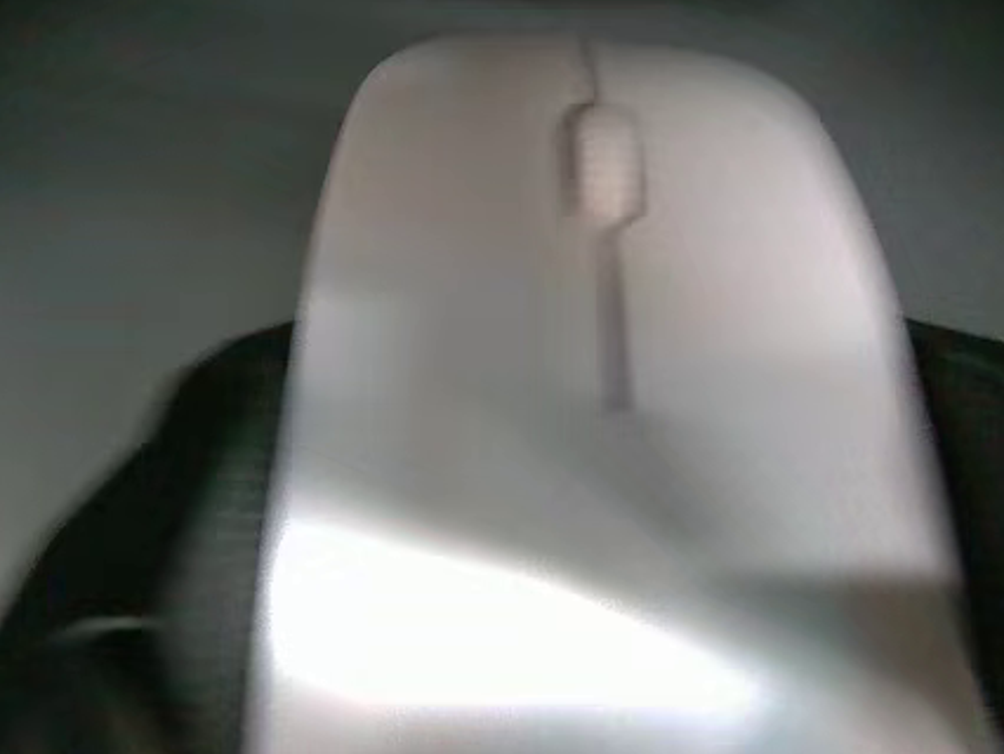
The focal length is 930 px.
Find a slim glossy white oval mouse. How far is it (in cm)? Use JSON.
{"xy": [609, 554], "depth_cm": 6.9}
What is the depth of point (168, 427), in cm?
7.2
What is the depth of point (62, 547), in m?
0.06
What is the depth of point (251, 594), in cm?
6.6
